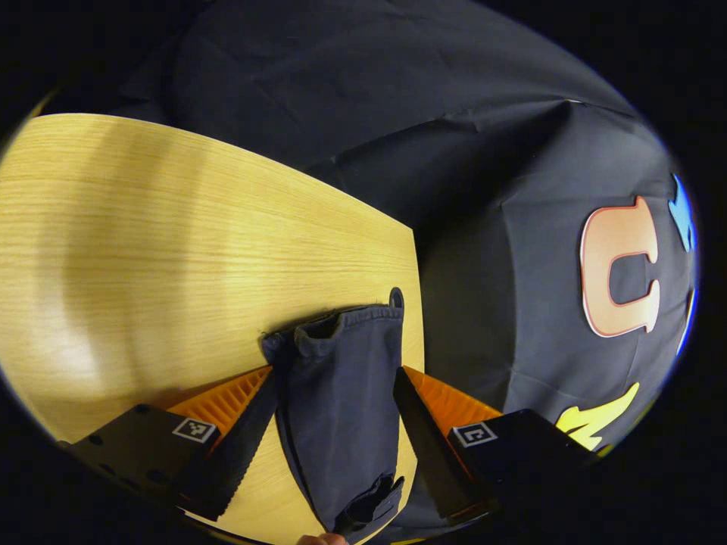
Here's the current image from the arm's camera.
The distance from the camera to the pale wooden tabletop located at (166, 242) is 9.5cm.
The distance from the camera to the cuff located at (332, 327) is 18.3cm.
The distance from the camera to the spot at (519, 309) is 35.8cm.
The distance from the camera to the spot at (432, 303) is 43.9cm.
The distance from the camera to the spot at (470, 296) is 40.2cm.
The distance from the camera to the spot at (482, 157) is 38.0cm.
